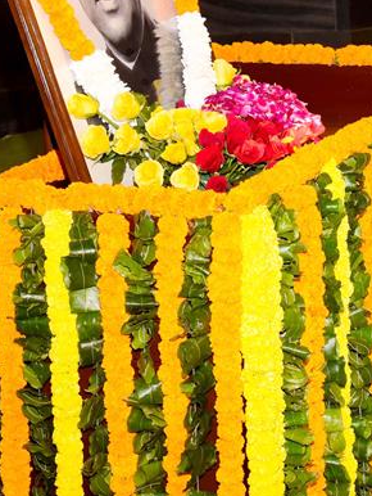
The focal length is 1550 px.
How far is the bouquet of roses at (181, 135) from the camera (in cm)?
228.1
